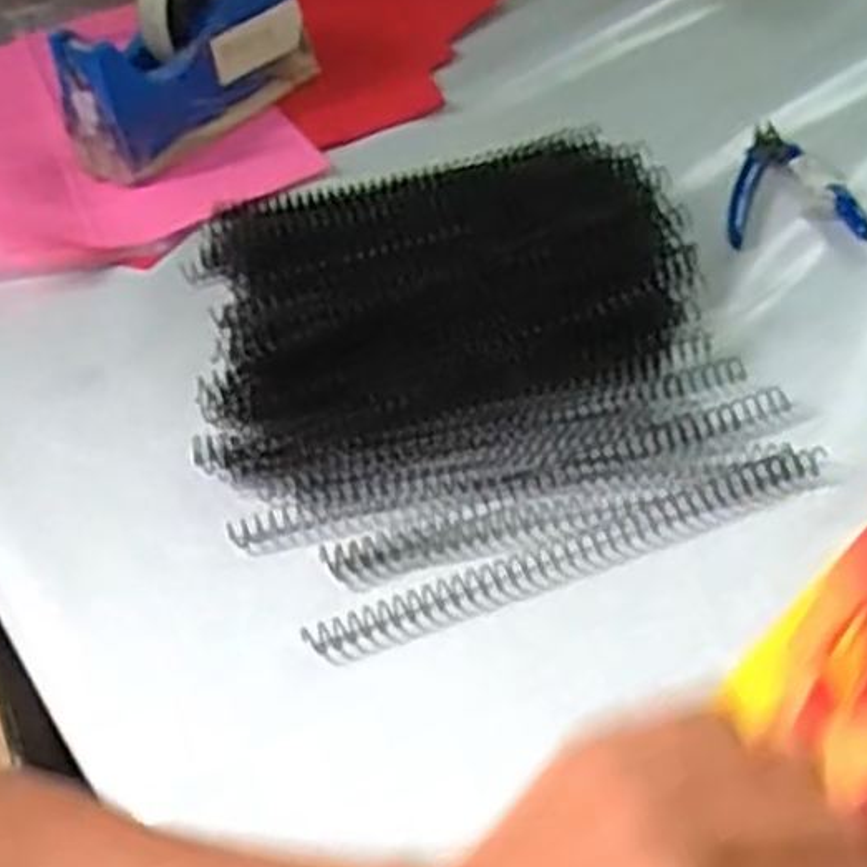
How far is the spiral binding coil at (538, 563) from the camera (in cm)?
49.2
